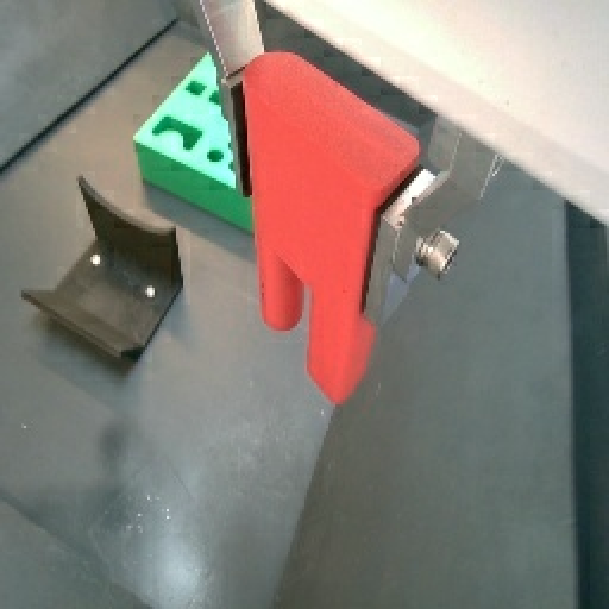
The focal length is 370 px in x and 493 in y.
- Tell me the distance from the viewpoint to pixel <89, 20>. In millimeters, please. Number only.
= 594
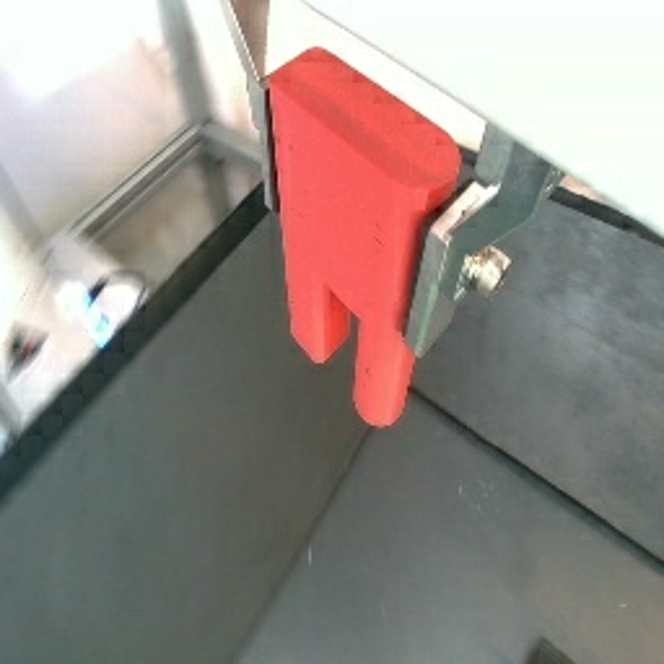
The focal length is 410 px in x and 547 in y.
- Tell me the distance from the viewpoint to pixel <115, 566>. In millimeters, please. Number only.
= 312
